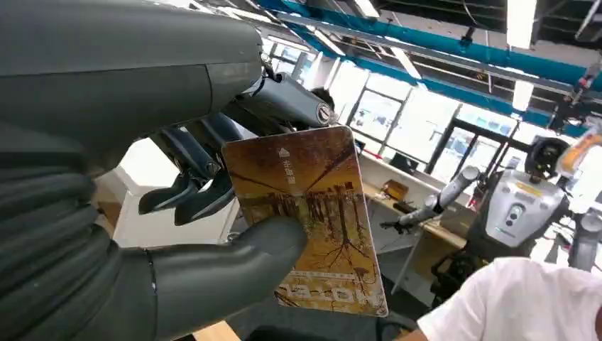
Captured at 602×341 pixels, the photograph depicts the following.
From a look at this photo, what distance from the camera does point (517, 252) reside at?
1.55 metres

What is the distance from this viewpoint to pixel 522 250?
1.55m

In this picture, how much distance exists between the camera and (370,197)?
2.61m

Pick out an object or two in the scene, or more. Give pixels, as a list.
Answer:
- card [313,213]
